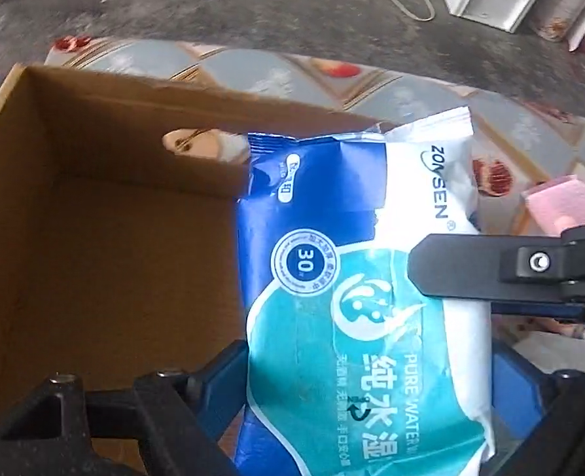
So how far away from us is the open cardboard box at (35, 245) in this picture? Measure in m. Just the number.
0.321
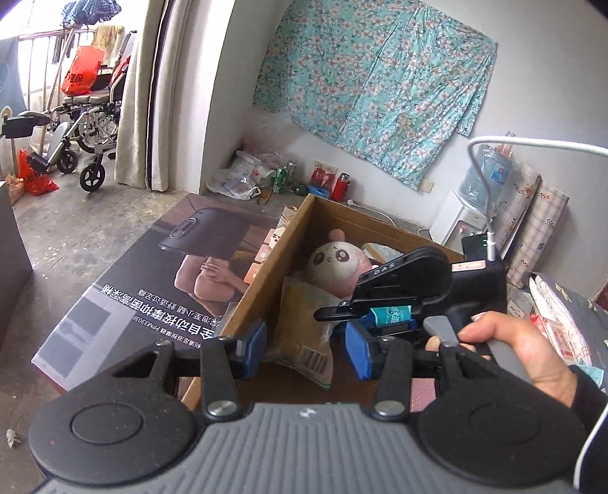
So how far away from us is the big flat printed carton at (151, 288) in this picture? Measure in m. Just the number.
0.391
